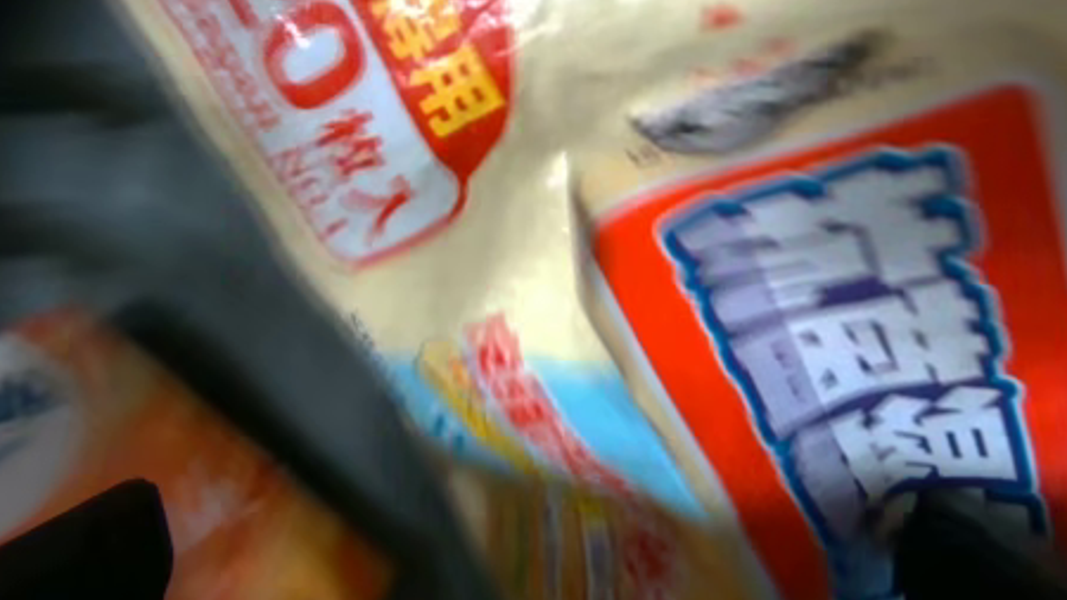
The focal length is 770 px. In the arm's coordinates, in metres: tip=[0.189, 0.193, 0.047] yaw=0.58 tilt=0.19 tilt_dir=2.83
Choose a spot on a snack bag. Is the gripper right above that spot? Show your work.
Snack bag: at (46, 420)
Going straight down, the gripper lands at: (528, 500)
Gap right in the picture ≈ -0.072 m
Gap up in the picture ≈ 0.003 m
Picture right, in the arm's axes = (cos(yaw), sin(yaw)) = (cos(0.58), sin(0.58)) = (0.836, 0.548)
Picture up, in the arm's axes = (-sin(yaw), cos(yaw)) = (-0.548, 0.836)
Move = gap right × picture right + gap up × picture up = -0.072 × (0.836, 0.548) + 0.003 × (-0.548, 0.836) = (-0.062, -0.037) m
Goal = tip + move = (0.189, 0.193) + (-0.062, -0.037) = (0.127, 0.156) m
Distance to move = √((-0.062)² + (-0.037)²) = 0.072 m
Lined up (within 0.02 m)? 0.072 ≥ 0.02, so no
